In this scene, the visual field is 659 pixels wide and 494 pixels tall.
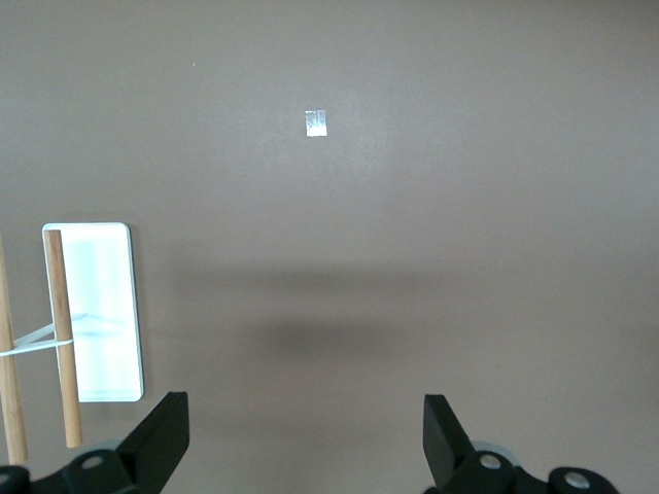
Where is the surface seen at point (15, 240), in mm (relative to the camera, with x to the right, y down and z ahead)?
(-404, -14, 504)

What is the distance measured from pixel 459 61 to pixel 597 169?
22.0 cm

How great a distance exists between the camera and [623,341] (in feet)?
1.738

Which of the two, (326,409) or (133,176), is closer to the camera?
(133,176)

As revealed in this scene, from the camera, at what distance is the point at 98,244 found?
1.650 feet

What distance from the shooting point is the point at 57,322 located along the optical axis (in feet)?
1.339

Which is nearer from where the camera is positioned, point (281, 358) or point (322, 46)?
point (322, 46)

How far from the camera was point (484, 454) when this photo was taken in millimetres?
108

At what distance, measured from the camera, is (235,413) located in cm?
54.1

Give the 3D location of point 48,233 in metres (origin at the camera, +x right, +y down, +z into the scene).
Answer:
(-0.287, -0.019, 0.400)

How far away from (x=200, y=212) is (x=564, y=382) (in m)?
0.534

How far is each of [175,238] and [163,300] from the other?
0.274 feet

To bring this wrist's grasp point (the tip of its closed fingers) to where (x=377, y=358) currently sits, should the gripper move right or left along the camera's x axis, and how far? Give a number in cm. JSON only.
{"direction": "right", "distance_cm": 7.0}

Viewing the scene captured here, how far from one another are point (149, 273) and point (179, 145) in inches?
6.58

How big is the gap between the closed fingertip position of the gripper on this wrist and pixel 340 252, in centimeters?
35.1

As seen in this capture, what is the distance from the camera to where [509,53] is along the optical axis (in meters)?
0.475

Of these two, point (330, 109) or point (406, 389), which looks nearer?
point (330, 109)

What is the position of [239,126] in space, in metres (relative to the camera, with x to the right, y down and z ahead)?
(-0.114, -0.153, 0.486)

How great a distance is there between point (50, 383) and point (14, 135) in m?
0.324

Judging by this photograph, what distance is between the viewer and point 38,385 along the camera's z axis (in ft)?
1.747

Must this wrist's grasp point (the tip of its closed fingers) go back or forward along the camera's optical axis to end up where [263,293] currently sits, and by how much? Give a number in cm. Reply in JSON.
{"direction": "forward", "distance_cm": 35.3}

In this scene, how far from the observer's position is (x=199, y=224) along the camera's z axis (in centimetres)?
50.4

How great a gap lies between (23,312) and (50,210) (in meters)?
0.142

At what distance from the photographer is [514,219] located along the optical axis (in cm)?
50.5

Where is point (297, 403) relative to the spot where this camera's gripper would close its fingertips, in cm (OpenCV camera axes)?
(-3.8, 14.5, 37.6)
